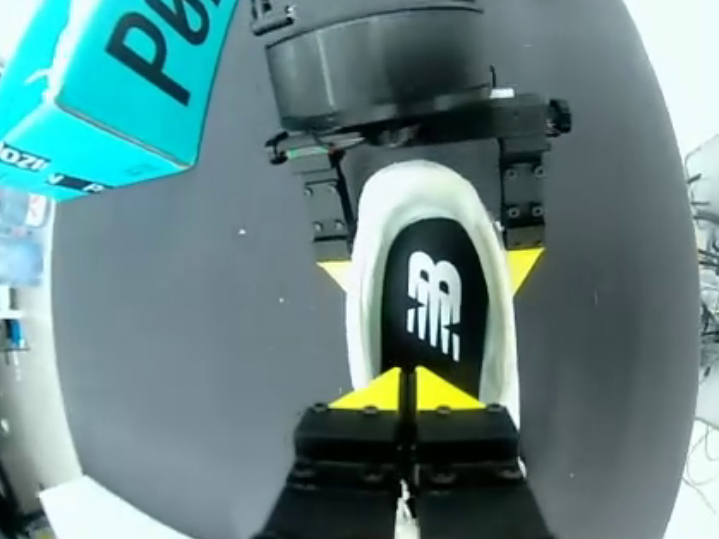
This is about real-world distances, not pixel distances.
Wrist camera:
Input: How far is the spot at pixel (x=143, y=460) located from the spot at pixel (x=635, y=311)?
Output: 47.5 cm
Input: Estimate the camera's range to the spot at pixel (x=596, y=474).
Output: 19.3 cm
Input: Along the viewing direction, how far away is the spot at pixel (x=635, y=311)?
Output: 19.5 cm
Input: How far into the scene is the spot at pixel (x=664, y=206), counting from the camera?
Output: 19.1 cm
Input: Range to the spot at pixel (x=359, y=59)?
Output: 7.3 cm
Input: Is the spot at pixel (x=335, y=248) or is the spot at pixel (x=143, y=460) the farther one from the camera?
Output: The spot at pixel (x=143, y=460)
Input: At what distance from the camera does the spot at pixel (x=225, y=327) appear?
Output: 27.4 cm
